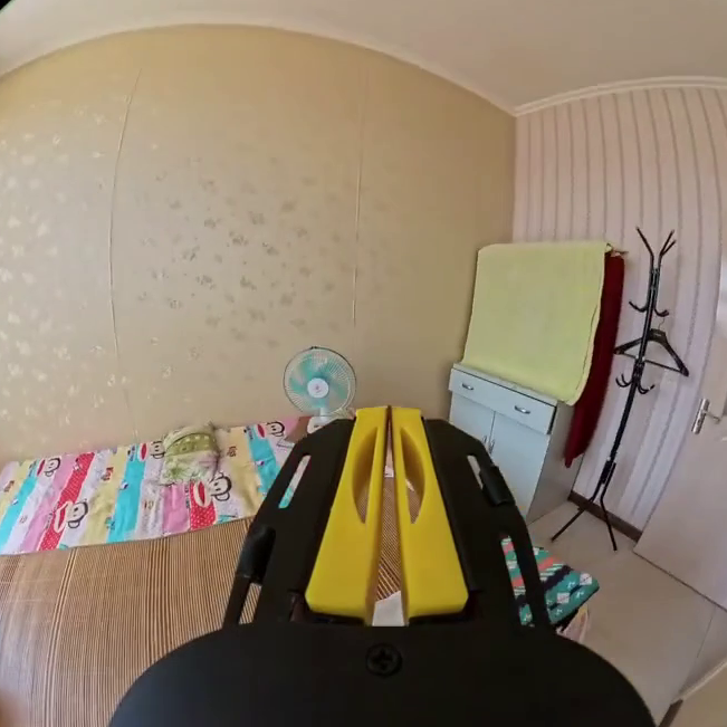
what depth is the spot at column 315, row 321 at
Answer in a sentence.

The z-distance from the camera to the spot at column 315, row 321 is 1.97 m.

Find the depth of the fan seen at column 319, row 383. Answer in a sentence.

The camera is separated from the fan seen at column 319, row 383 by 1.70 m.

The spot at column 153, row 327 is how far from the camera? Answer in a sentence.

Seen from the camera, the spot at column 153, row 327 lies at a depth of 1.58 m.

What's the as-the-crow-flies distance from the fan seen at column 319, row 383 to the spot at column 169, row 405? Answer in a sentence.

Measured in 3D, the distance from the fan seen at column 319, row 383 to the spot at column 169, row 405 is 0.96 m.

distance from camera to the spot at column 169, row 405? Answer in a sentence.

The image puts the spot at column 169, row 405 at a depth of 1.70 m.

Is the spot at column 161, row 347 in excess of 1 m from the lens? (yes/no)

yes

